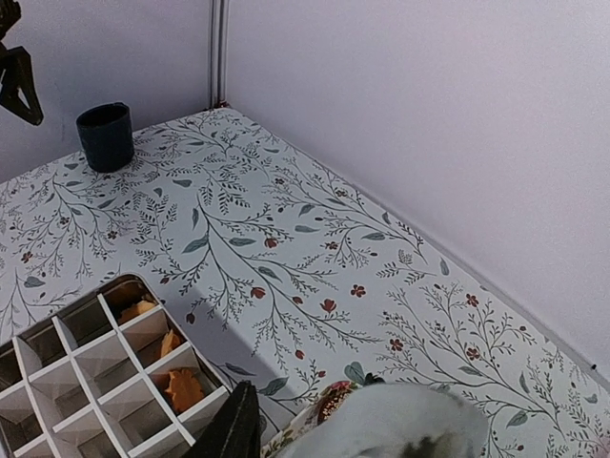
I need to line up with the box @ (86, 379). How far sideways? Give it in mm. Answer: 165 millimetres to the left
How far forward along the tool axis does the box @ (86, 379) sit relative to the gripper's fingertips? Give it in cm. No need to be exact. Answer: Approx. 6 centimetres
